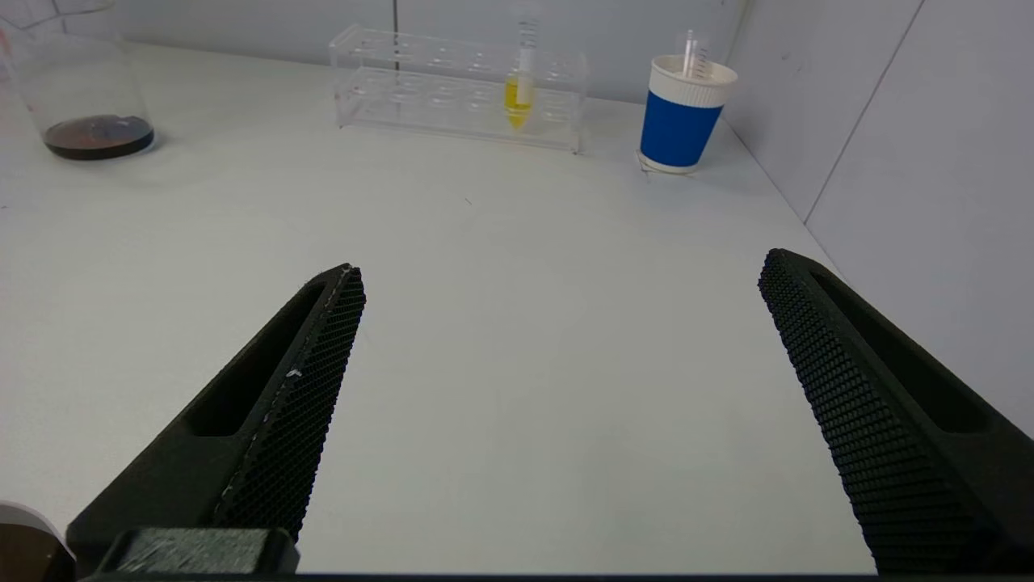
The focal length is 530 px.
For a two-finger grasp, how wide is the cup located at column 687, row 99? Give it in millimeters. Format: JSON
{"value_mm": 63}
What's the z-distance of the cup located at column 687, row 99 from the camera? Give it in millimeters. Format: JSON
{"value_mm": 456}
